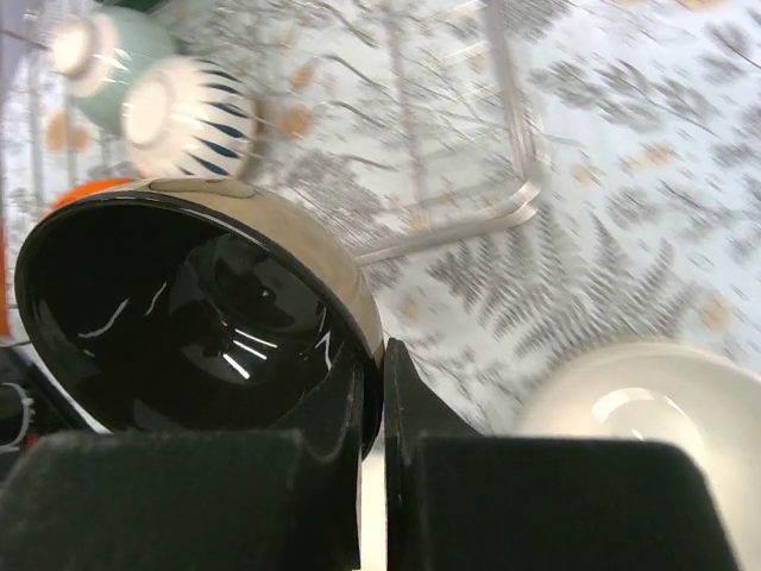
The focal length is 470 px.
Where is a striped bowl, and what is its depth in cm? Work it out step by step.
Position in the image: (188, 115)
Edges: (121, 116), (256, 116)
Apparent size = 256 - 121 = 135 px
Actual size ≈ 10.0 cm
Distance = focal length × actual size / apparent size = 470 × 10.0 / 135 = 34.8 cm
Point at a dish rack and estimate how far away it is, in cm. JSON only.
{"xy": [402, 133], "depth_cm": 33.9}
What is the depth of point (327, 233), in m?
0.131
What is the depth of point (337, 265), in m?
0.123
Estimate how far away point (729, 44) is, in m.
0.259
